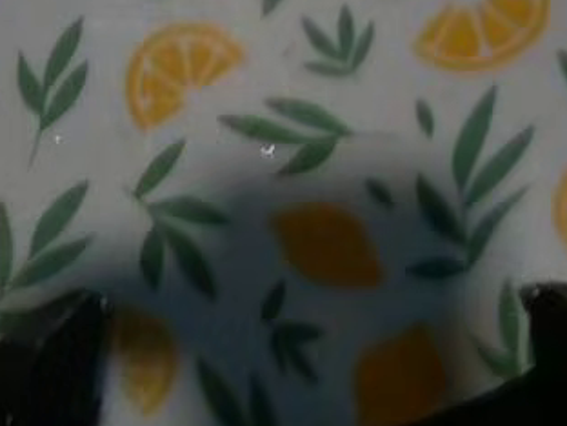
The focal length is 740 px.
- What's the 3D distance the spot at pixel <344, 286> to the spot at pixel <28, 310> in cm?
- 4.8 centimeters
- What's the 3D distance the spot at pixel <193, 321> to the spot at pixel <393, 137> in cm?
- 4.2 centimeters
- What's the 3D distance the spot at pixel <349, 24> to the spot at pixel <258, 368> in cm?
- 5.6 centimeters
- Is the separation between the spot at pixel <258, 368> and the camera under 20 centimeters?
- yep
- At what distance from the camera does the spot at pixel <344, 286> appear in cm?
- 11.4 centimeters
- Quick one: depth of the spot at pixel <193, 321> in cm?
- 11.3 centimeters
